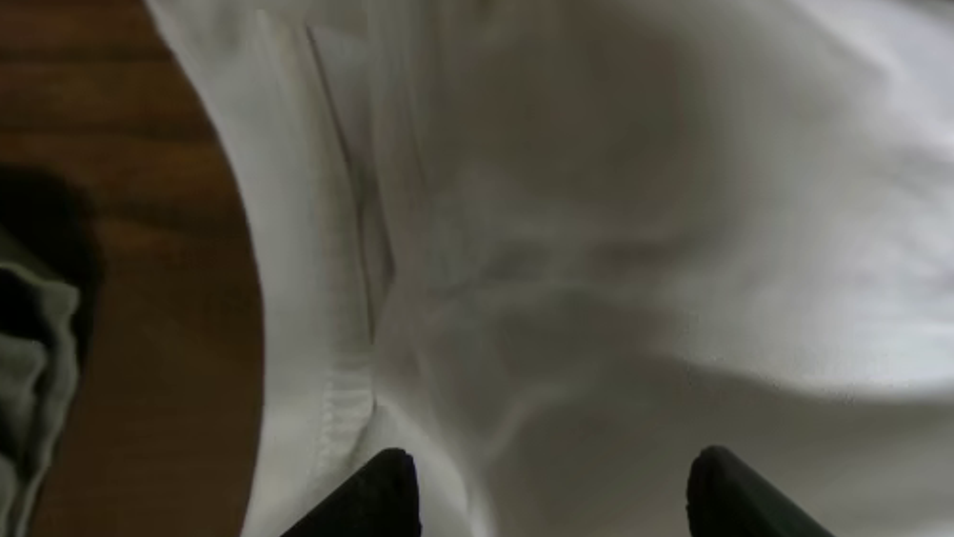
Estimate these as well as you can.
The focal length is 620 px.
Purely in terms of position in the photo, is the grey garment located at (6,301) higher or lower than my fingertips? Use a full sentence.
The grey garment located at (6,301) is higher in the photo.

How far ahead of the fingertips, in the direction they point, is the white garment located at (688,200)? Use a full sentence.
In the gripper's forward direction, the gap from the tips to the white garment located at (688,200) measures 2.0 inches.

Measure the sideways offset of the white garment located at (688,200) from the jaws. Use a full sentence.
To line the gripper up with the white garment located at (688,200), it needs to move 1.1 inches to the right.

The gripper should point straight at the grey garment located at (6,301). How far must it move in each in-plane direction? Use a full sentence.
In the wrist camera view, aligning the jaws with the grey garment located at (6,301) takes a move of 4.1 inches to the left and 0.6 inches up.

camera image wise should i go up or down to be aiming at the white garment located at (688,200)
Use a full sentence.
In image space, the end effector points at the white garment located at (688,200) after moving up.

